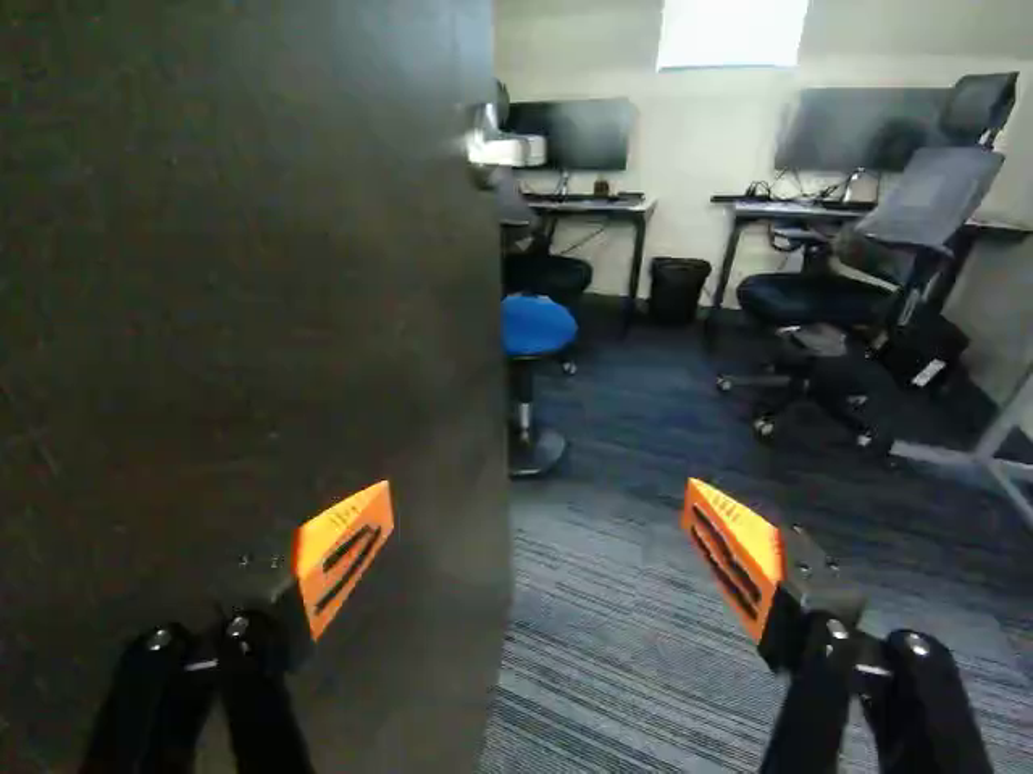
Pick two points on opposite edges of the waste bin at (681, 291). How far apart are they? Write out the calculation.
Actual size: about 33.1 cm
Opposite edges: (650, 290), (701, 293)
Apparent size = sqrt((701 - 650)^2 + (293 - 290)^2) = 51 px
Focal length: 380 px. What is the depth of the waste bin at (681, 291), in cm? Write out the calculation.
Distance from the camera = focal length * actual size / apparent size = 380 * 33.1 / 51 = 246.6 cm
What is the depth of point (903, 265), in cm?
124.2
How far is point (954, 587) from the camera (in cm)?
100.0
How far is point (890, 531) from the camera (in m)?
1.164
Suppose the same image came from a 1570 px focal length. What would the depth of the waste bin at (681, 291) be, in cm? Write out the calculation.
Distance from the camera = focal length * actual size / apparent size = 1570 * 33.1 / 51 = 1019.0 cm
